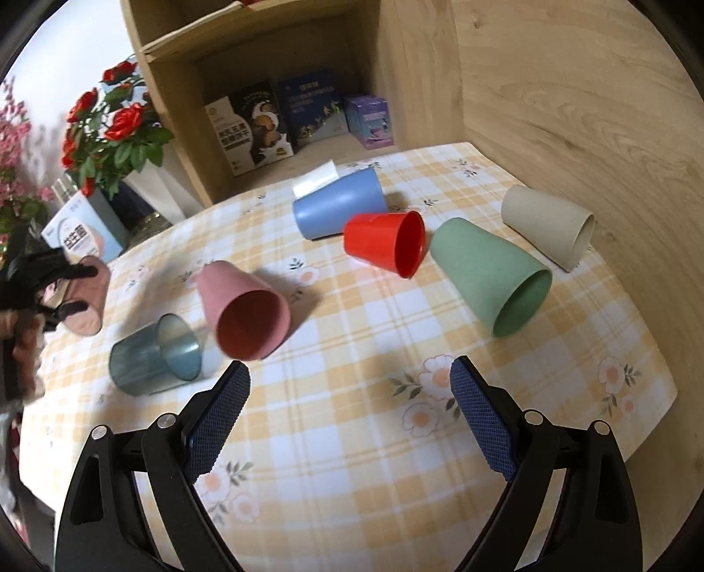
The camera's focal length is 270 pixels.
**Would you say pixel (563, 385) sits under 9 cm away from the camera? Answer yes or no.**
No.

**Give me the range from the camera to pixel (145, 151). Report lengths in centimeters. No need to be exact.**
The distance between the lens and pixel (145, 151) is 32 cm.

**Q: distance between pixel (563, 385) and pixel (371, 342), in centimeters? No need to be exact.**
The Euclidean distance from pixel (563, 385) to pixel (371, 342) measures 18 cm.

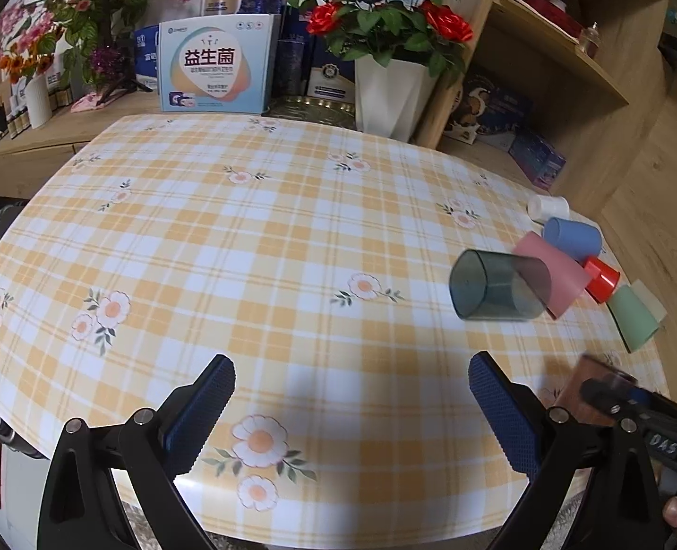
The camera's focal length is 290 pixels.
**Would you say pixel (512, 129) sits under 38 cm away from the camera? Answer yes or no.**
No.

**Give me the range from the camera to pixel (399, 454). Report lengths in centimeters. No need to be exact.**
The distance between the lens and pixel (399, 454) is 18 cm.

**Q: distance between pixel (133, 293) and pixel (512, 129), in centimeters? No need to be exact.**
The Euclidean distance from pixel (133, 293) to pixel (512, 129) measures 97 cm.

